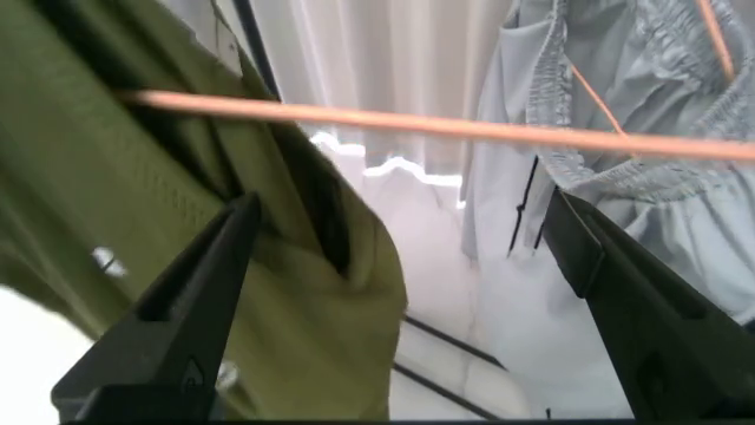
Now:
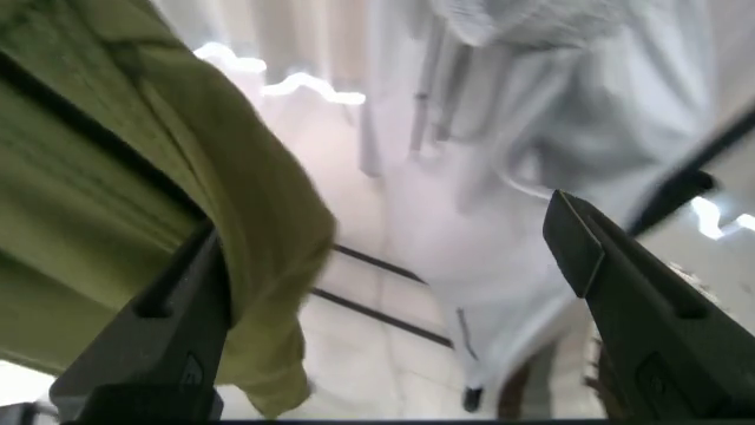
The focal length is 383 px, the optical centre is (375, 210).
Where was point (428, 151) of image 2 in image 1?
[521, 251]
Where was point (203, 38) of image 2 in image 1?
[316, 129]
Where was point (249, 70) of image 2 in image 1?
[351, 154]
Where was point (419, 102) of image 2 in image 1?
[517, 212]
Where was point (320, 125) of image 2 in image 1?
[412, 205]
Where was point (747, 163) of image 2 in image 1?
out of view
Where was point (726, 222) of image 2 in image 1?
out of view
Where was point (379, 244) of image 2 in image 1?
[465, 326]
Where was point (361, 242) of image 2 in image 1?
[447, 322]
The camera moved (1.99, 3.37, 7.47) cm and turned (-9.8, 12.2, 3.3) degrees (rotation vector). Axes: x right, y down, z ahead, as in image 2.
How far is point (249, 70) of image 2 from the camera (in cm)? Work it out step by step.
Match in image 1: (351, 154)
Lens distortion: small
With the camera's turn undone = (351, 154) rotated by (9.8, -12.2, -3.3) degrees = (258, 85)
Disparity in y = 85 − 70 = 15 px
Pixels from centre = 85 − 210 = -125 px
Depth = (focal length × move down − pixels from centre × move ahead) / disparity = (383 × 3.37 − (-125) × 7.47) / 15 = (1290.71 − (-933.75)) / 15 = 2224.46 / 15 = 148.3 cm
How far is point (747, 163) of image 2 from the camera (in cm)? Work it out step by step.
Match in image 1: out of view, so can't triangulate
Depth ≈ 101.2 cm
